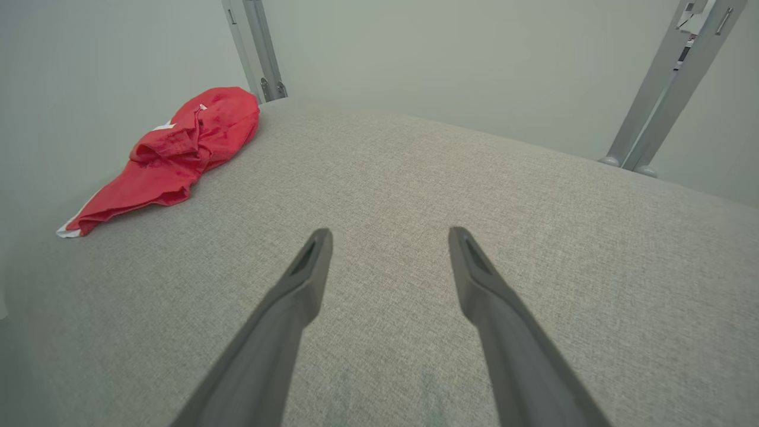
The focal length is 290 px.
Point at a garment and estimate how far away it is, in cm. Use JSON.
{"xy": [172, 153], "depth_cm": 30.6}
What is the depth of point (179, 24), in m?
0.67
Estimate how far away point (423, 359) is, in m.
0.18
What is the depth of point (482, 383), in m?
0.16
